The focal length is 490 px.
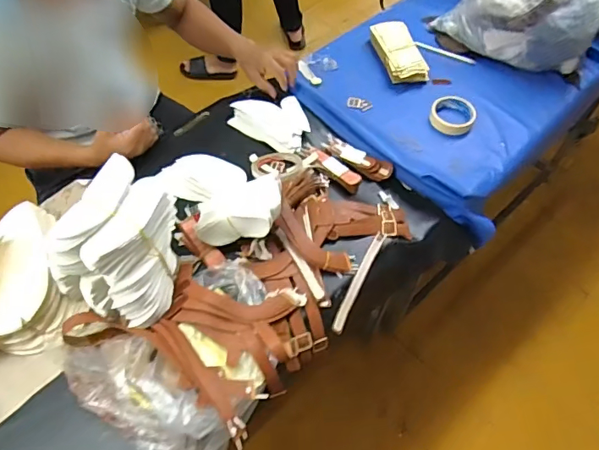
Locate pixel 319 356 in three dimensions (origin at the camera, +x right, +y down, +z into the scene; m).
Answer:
(0.057, 0.378, 1.399)

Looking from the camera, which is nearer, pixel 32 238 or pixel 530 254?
pixel 32 238

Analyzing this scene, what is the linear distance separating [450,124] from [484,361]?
85.5 centimetres

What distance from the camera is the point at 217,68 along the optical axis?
1.982 meters

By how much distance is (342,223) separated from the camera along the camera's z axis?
2.846 feet

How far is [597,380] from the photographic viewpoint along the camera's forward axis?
1.486m

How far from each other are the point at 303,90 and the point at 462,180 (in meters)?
0.380

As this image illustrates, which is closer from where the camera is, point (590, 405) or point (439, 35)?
point (439, 35)

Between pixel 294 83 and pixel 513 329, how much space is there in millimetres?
1085

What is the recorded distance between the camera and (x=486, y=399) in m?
1.453

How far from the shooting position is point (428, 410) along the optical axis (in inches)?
55.37

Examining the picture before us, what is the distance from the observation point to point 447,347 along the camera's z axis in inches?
58.93

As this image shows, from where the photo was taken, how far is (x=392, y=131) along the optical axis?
0.991m

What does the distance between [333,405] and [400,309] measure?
0.345 metres

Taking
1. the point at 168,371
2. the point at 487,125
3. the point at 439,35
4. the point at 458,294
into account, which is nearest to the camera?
the point at 168,371

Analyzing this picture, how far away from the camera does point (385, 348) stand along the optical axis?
4.755 feet

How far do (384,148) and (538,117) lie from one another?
34.9 centimetres

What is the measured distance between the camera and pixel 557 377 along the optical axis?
150.0 centimetres

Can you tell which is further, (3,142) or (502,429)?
(502,429)

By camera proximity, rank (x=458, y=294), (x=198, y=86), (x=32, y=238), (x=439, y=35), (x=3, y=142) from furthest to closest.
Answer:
1. (x=198, y=86)
2. (x=458, y=294)
3. (x=439, y=35)
4. (x=3, y=142)
5. (x=32, y=238)

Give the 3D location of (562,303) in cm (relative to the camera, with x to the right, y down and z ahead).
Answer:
(86.1, 25.7, 159.7)

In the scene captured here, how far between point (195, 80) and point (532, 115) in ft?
4.647

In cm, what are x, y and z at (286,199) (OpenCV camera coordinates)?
(-2.4, -4.7, 87.9)
